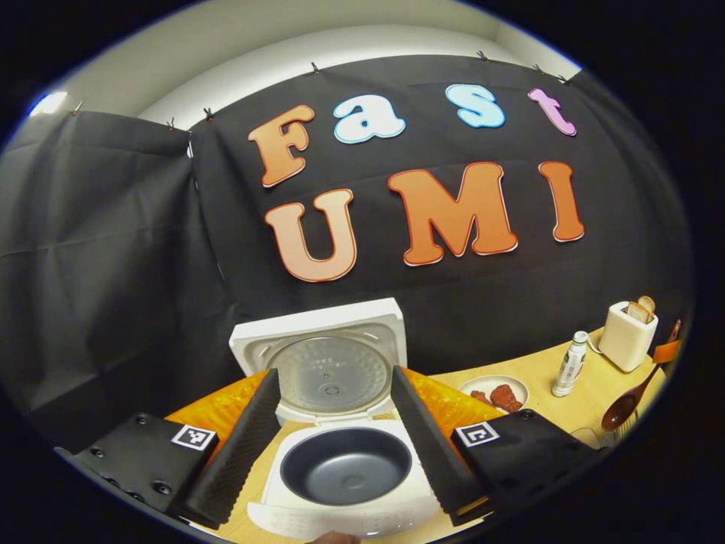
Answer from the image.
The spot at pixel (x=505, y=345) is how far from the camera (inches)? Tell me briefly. Along the camera's viewing axis, the spot at pixel (x=505, y=345) is 25.4 in out.
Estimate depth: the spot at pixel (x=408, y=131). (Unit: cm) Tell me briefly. Relative to the camera, the spot at pixel (x=408, y=131) sits at a depth of 65.0 cm.
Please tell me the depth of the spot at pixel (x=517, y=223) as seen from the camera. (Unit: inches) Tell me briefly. The spot at pixel (x=517, y=223) lies at roughly 23.2 in from the camera.
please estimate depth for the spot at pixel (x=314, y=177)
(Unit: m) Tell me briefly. Along the camera's viewing axis, the spot at pixel (x=314, y=177) is 0.776 m out.
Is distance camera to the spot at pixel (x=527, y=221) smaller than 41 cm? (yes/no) no
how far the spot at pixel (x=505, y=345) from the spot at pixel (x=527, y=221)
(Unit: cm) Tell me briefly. The distance from the spot at pixel (x=505, y=345) to the spot at pixel (x=527, y=221) is 43.2 cm.
